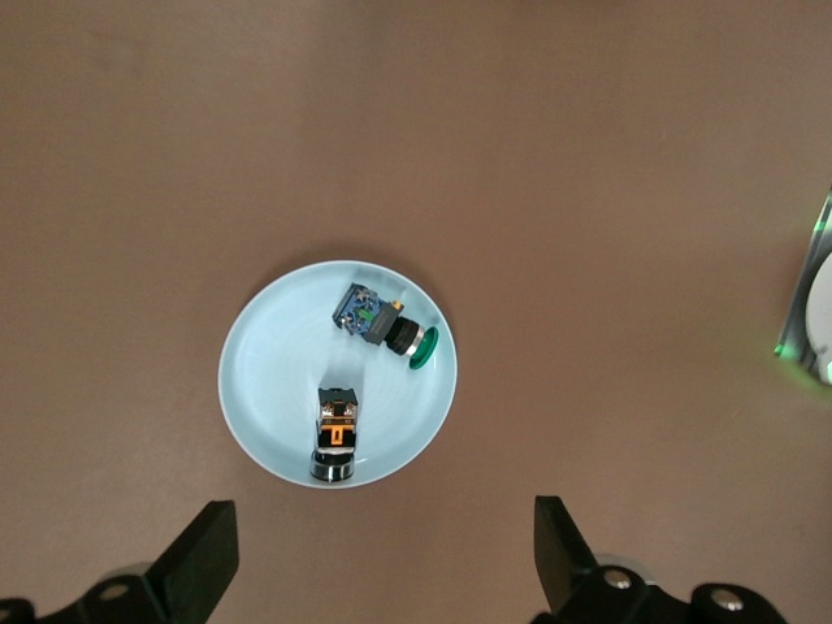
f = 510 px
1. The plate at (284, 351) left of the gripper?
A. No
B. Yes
B.
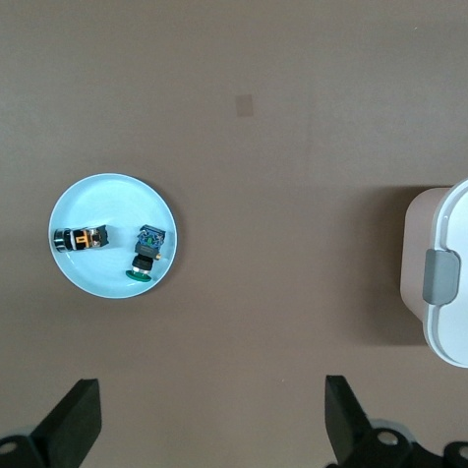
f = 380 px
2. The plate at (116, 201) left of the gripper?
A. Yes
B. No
A.
